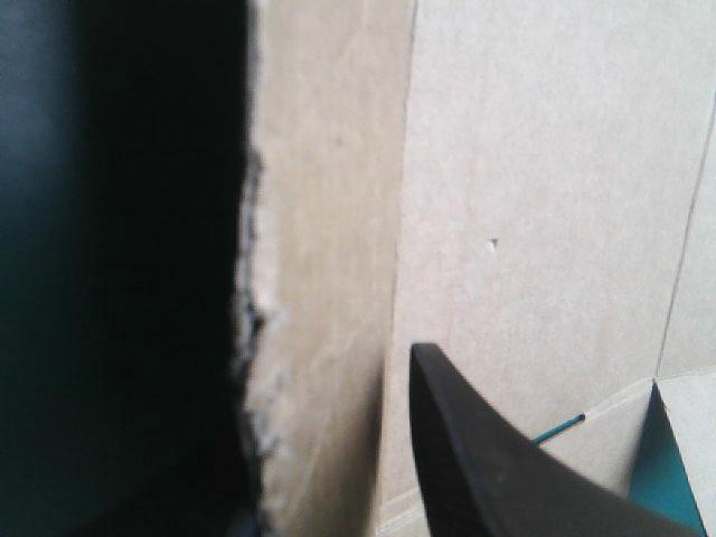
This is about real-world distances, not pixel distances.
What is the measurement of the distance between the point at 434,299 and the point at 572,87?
0.279 ft

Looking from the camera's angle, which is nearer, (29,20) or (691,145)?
(29,20)

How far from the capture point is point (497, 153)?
17.2 cm

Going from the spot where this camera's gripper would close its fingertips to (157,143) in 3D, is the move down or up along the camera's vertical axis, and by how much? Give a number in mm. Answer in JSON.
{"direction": "up", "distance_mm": 50}

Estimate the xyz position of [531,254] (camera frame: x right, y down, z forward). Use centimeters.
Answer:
(6.3, 0.5, 19.7)

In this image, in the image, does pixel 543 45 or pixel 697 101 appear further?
pixel 697 101

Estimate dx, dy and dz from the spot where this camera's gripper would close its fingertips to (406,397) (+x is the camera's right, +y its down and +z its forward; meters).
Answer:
(0.015, 0.019, 0.057)

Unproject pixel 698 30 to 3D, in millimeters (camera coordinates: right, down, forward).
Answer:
(138, -84, 224)

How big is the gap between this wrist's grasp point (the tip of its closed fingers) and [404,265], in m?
0.049

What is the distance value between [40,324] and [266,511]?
0.062m

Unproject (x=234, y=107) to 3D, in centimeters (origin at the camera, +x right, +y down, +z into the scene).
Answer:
(-2.4, -2.7, 11.3)

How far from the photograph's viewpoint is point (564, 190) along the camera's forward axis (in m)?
0.198

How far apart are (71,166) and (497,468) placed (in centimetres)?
8.5

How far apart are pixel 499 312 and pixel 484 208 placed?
4.1cm

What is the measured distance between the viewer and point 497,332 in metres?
0.197

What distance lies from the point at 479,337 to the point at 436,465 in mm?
105

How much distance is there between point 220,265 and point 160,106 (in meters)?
0.036

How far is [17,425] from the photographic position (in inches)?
4.17

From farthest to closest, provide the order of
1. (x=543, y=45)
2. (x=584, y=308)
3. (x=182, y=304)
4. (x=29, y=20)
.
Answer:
(x=584, y=308)
(x=543, y=45)
(x=182, y=304)
(x=29, y=20)

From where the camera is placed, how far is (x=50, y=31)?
9.3 centimetres

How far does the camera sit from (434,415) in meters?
0.091

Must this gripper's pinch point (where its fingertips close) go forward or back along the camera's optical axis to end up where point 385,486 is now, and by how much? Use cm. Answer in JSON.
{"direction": "forward", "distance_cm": 6.3}

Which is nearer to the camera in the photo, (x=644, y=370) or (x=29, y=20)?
(x=29, y=20)

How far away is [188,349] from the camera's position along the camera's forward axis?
0.404 ft

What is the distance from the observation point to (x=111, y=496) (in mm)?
121

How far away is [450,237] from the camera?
6.68 inches

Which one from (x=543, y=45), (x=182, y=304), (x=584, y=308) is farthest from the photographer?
(x=584, y=308)
